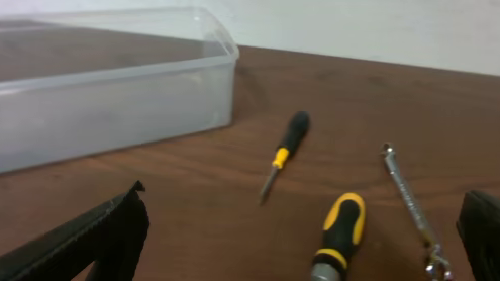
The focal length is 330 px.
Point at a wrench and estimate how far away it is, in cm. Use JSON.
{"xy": [436, 261], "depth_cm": 27.0}
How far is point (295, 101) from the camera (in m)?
0.468
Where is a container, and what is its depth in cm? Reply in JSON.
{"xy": [104, 80], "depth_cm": 29.3}
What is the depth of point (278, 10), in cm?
56.0
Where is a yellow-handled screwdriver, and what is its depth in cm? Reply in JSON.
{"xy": [299, 123], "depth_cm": 39.5}
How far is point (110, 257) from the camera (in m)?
0.083
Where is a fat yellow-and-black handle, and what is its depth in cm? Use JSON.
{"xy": [346, 215], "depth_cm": 27.0}
